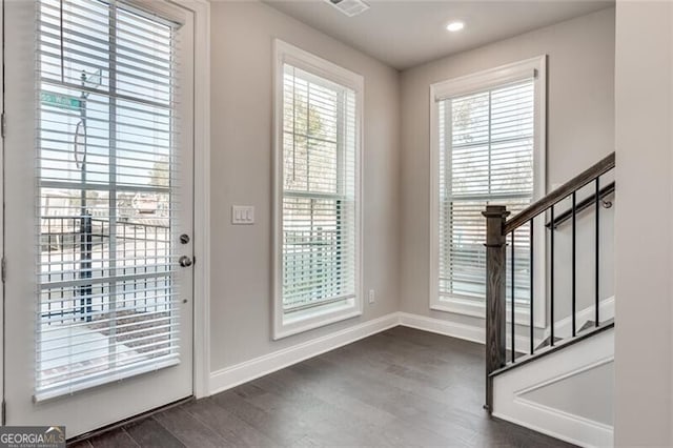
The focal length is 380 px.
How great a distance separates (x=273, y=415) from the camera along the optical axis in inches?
86.6

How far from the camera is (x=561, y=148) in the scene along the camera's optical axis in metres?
3.11

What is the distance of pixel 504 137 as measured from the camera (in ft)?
11.1

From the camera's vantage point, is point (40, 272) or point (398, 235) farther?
point (398, 235)

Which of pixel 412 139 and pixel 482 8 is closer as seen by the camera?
pixel 482 8

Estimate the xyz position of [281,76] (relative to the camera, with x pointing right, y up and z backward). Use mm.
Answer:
(-418, 1120, -2875)

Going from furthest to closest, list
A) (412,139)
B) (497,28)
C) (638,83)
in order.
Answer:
(412,139) → (497,28) → (638,83)

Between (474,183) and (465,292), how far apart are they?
1053 mm

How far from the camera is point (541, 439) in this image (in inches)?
77.4

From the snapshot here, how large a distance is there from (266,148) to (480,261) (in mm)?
2221

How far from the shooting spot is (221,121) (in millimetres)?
2521

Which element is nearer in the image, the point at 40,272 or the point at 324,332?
the point at 40,272

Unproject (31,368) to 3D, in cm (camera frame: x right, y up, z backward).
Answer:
(-146, -69, -181)

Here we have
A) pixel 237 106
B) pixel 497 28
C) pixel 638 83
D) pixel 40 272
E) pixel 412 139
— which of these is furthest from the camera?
pixel 412 139

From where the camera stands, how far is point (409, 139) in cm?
402

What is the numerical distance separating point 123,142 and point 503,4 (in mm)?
2771

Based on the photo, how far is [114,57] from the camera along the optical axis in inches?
80.7

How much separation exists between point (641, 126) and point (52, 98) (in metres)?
2.49

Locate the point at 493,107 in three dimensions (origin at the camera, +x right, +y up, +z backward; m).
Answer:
(1.43, 1.06, -3.46)

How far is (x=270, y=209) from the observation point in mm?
2828

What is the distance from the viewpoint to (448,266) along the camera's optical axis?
378cm

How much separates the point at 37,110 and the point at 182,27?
0.95 m

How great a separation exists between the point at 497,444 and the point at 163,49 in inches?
112
